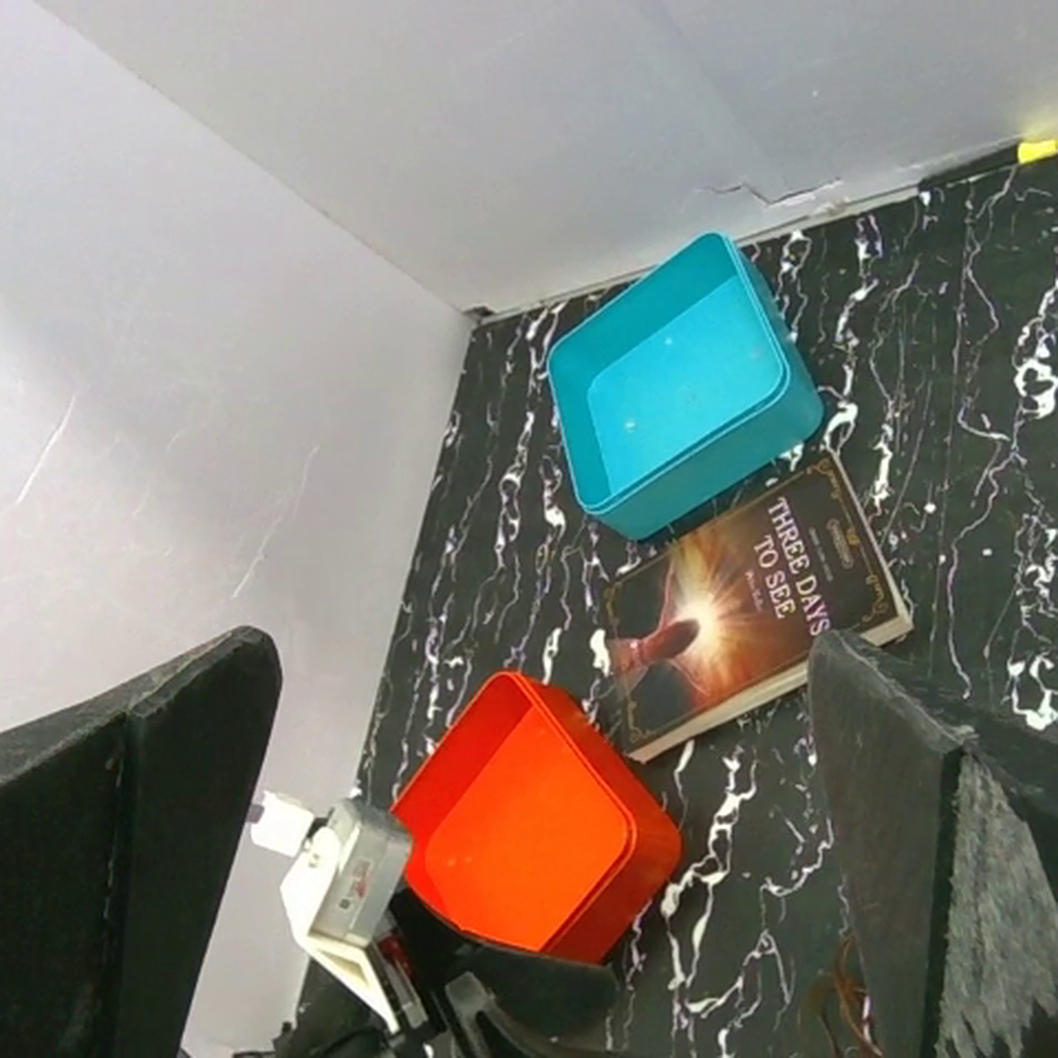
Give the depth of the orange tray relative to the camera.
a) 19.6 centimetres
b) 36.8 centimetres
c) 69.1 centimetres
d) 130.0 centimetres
c)
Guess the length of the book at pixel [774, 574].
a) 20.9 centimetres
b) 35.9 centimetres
a)
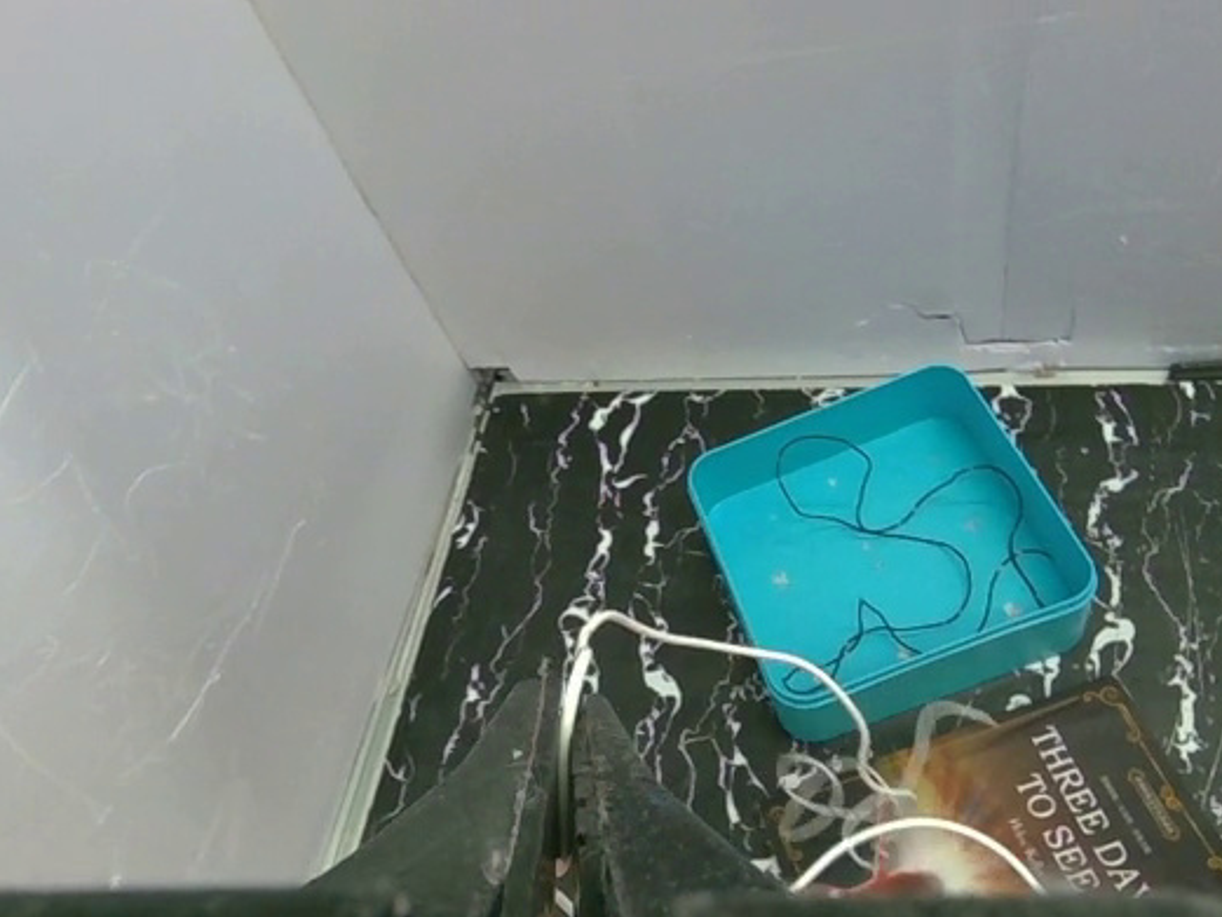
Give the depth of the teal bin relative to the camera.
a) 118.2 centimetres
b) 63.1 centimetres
b)
